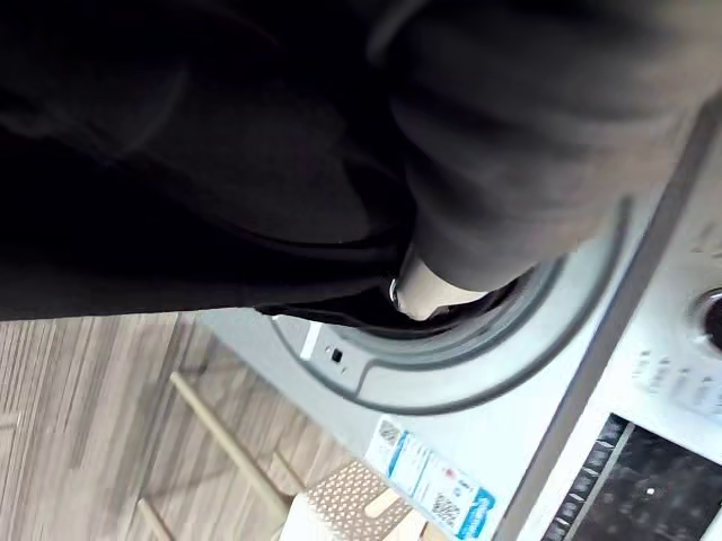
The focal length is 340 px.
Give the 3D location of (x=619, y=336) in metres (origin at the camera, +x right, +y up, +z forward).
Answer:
(0.168, -0.038, 0.228)

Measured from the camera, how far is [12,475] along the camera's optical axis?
73.5 centimetres

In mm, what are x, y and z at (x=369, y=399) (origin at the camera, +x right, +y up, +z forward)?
(0, -123, 349)

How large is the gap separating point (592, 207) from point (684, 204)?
6.89 inches

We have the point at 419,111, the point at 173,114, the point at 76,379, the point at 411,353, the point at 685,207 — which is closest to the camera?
the point at 419,111

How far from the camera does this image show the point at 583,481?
0.768 feet

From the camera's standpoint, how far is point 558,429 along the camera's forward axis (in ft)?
0.806

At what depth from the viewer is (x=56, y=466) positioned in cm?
78.6

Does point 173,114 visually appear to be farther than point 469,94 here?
Yes

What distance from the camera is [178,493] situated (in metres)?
1.026

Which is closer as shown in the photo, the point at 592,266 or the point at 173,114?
the point at 173,114

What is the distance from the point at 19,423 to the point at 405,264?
98.4 centimetres

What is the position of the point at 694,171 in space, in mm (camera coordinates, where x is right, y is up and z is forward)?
(209, 70, 217)

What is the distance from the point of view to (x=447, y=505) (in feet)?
0.965

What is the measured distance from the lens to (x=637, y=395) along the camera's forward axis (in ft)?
0.722

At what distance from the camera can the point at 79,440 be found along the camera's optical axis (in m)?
0.800

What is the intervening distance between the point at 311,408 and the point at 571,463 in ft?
0.842

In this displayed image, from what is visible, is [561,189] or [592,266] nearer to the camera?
[561,189]

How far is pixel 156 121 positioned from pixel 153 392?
987 mm

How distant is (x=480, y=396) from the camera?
0.944 feet

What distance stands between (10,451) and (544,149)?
3.639 ft

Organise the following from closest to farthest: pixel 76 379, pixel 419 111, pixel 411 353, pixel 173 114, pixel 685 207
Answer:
pixel 419 111 → pixel 173 114 → pixel 685 207 → pixel 411 353 → pixel 76 379
